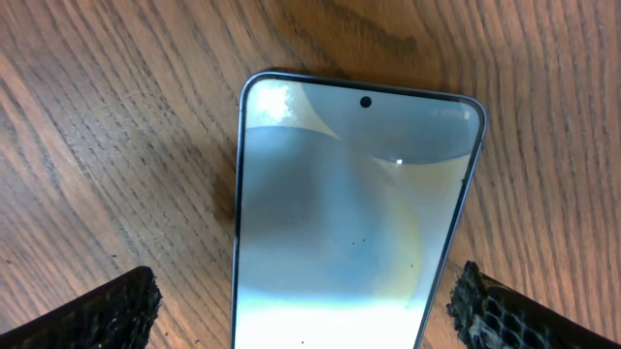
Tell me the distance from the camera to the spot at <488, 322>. 3.3 inches
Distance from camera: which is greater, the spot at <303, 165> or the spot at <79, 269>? the spot at <79, 269>
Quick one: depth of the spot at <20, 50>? 4.0 inches
